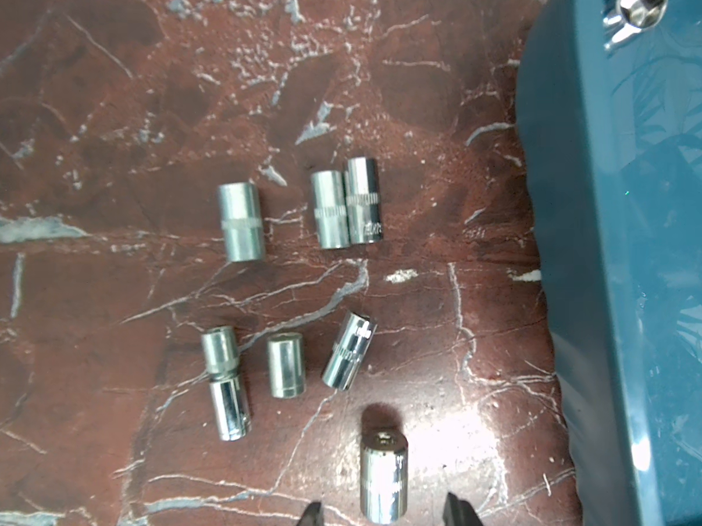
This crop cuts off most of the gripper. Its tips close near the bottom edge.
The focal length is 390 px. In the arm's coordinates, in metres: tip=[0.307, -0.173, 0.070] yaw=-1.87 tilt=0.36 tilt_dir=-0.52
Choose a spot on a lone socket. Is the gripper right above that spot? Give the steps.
Lone socket: pixel (382, 469)
Spot straight below the gripper: (376, 424)
Gap right in the picture ≈ 0.001 m
Gap up in the picture ≈ -0.010 m
Picture right, in the arm's axes = (cos(yaw), sin(yaw)) = (cos(-1.87), sin(-1.87)) = (-0.295, -0.956)
Picture up, in the arm's axes = (-sin(yaw), cos(yaw)) = (0.956, -0.295)
Move = gap right * picture right + gap up * picture up = 0.001 * (-0.295, -0.956) + (-0.010) * (0.956, -0.295) = (-0.010, 0.002) m
New position = tip + move = (0.307, -0.173) + (-0.010, 0.002) = (0.297, -0.171) m
Distance to move = sqrt((-0.010)^2 + 0.002^2) = 0.010 m
Lined up (within 0.02 m)? 0.010 < 0.02, so yes
